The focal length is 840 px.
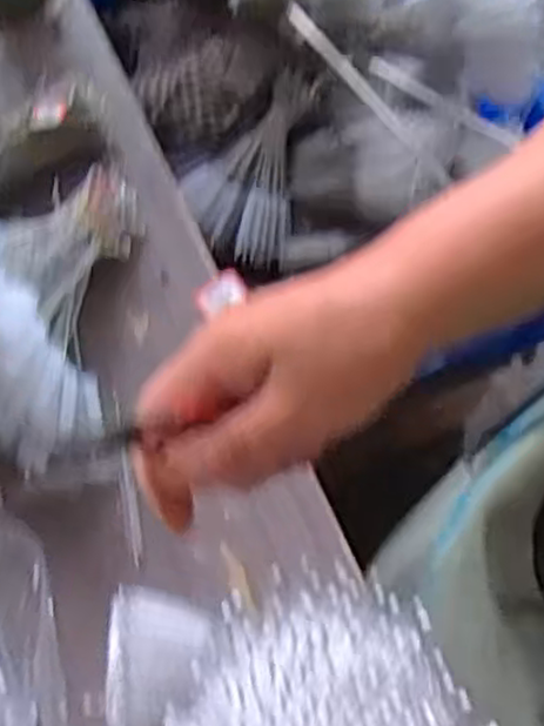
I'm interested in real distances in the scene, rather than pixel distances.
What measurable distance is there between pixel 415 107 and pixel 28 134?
1.127ft

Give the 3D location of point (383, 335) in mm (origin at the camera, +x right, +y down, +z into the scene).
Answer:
(39, -10, 295)

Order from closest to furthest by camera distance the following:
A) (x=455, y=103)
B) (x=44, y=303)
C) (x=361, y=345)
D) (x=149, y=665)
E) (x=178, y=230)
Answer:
(x=361, y=345) < (x=149, y=665) < (x=44, y=303) < (x=178, y=230) < (x=455, y=103)

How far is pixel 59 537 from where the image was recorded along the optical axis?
1.863 ft

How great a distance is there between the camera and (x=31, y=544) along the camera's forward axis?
0.557 m

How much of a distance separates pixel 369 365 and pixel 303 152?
20.67 inches

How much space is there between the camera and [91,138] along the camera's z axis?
2.062 ft

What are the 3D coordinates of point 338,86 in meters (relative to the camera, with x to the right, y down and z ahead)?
(0.062, -0.256, 0.766)

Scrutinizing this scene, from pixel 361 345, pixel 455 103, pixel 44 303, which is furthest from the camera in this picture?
pixel 455 103

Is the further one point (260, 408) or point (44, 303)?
point (44, 303)

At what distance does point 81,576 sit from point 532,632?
32.2 centimetres

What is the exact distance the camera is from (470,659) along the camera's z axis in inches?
15.20

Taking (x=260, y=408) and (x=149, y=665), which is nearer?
(x=260, y=408)

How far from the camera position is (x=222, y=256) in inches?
30.49

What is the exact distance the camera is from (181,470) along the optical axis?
30.3cm

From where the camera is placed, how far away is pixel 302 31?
74.3cm

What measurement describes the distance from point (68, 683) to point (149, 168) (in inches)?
14.47

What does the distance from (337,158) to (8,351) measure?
0.387 meters

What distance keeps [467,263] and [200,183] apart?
52.2 cm

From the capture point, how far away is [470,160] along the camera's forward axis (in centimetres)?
76.1

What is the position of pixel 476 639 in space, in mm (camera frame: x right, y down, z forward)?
(91, 124, 386)

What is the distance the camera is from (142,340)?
60.7 cm

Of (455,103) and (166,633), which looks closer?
(166,633)
